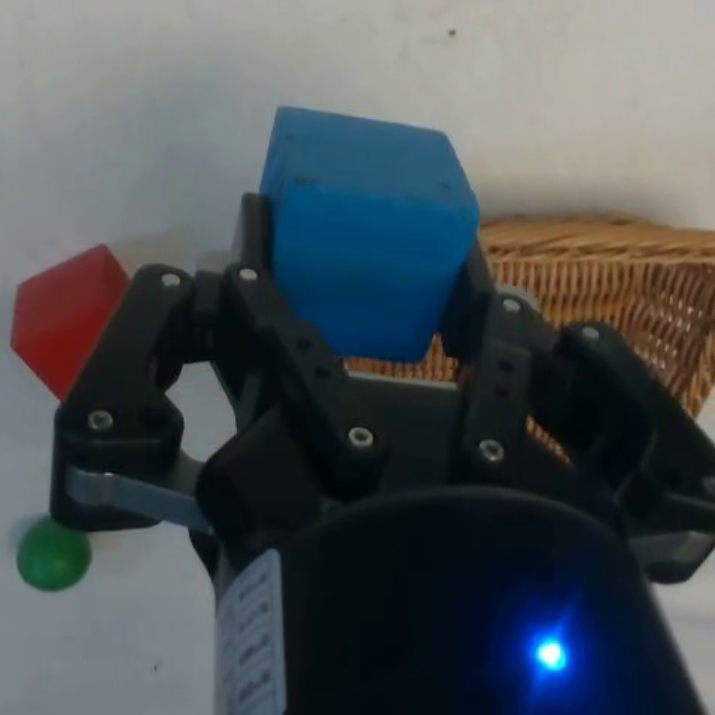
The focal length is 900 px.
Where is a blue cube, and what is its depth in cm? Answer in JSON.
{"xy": [376, 204], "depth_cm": 19.3}
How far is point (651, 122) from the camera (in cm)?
42.0
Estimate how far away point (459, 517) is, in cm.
11.8
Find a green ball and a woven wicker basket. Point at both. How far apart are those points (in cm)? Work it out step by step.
Green ball: pixel (54, 557), depth: about 52.8 cm
Woven wicker basket: pixel (639, 276), depth: about 45.8 cm
Offset in the image plane: about 34.6 cm
Depth offset = 52.8 - 45.8 = 7.0 cm
Total distance = sqrt(offset in the image plane^2 + depth offset^2) = sqrt(34.6^2 + 7.0^2) = 35.3 cm
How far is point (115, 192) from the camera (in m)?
0.42
